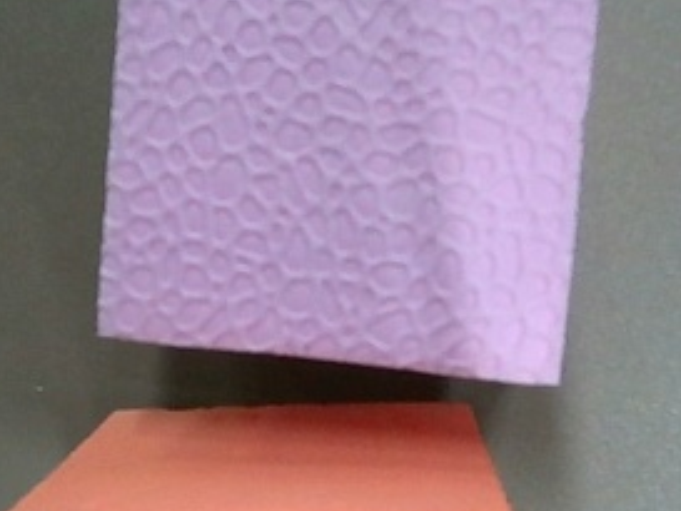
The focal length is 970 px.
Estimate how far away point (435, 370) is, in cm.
12.1
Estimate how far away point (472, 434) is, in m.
0.144
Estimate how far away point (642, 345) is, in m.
0.177
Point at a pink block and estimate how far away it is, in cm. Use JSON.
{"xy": [355, 66], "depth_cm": 11.9}
